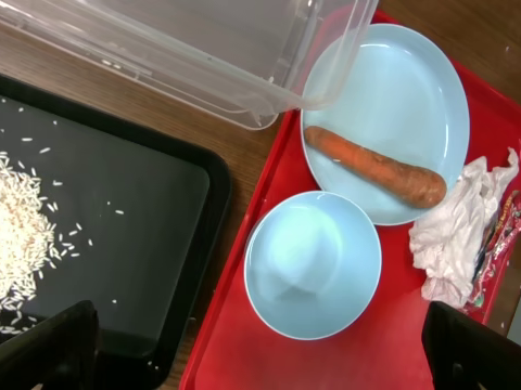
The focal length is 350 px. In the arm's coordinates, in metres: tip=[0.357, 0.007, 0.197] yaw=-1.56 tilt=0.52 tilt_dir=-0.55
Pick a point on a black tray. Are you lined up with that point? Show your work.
Black tray: at (119, 164)
Going straight down, the gripper lands at: (190, 230)
Gap right in the picture ~ -0.054 m
Gap up in the picture ~ 0.054 m
Picture right, in the arm's axes = (cos(yaw), sin(yaw)) = (cos(-1.56), sin(-1.56)) = (0.011, -1.000)
Picture up, in the arm's axes = (-sin(yaw), cos(yaw)) = (1.000, 0.011)
Move = gap right * picture right + gap up * picture up = -0.054 * (0.011, -1.000) + 0.054 * (1.000, 0.011) = (0.053, 0.055) m
Target = tip + move = (0.357, 0.007) + (0.053, 0.055) = (0.410, 0.062) m
Distance to move = sqrt(0.053**2 + 0.055**2) = 0.076 m
Lined up (within 0.02 m)? 0.076 >= 0.02, so no
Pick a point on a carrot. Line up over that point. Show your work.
Carrot: at (411, 182)
Going straight down, the gripper lands at: (190, 230)
Gap right in the picture ~ 0.192 m
Gap up in the picture ~ 0.042 m
Picture right, in the arm's axes = (cos(yaw), sin(yaw)) = (cos(-1.56), sin(-1.56)) = (0.011, -1.000)
Picture up, in the arm's axes = (-sin(yaw), cos(yaw)) = (1.000, 0.011)
Move = gap right * picture right + gap up * picture up = 0.192 * (0.011, -1.000) + 0.042 * (1.000, 0.011) = (0.044, -0.192) m
Target = tip + move = (0.357, 0.007) + (0.044, -0.192) = (0.401, -0.185) m
Distance to move = sqrt(0.044**2 + (-0.192)**2) = 0.197 m
Lined up before moving (within 0.02 m)? 0.197 >= 0.02, so no
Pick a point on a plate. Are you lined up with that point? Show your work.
Plate: at (397, 113)
Going straight down, the gripper lands at: (190, 230)
Gap right in the picture ~ 0.199 m
Gap up in the picture ~ 0.111 m
Picture right, in the arm's axes = (cos(yaw), sin(yaw)) = (cos(-1.56), sin(-1.56)) = (0.011, -1.000)
Picture up, in the arm's axes = (-sin(yaw), cos(yaw)) = (1.000, 0.011)
Move = gap right * picture right + gap up * picture up = 0.199 * (0.011, -1.000) + 0.111 * (1.000, 0.011) = (0.113, -0.198) m
Target = tip + move = (0.357, 0.007) + (0.113, -0.198) = (0.470, -0.191) m
Distance to move = sqrt(0.113**2 + (-0.198)**2) = 0.228 m
Lined up (within 0.02 m)? 0.228 >= 0.02, so no
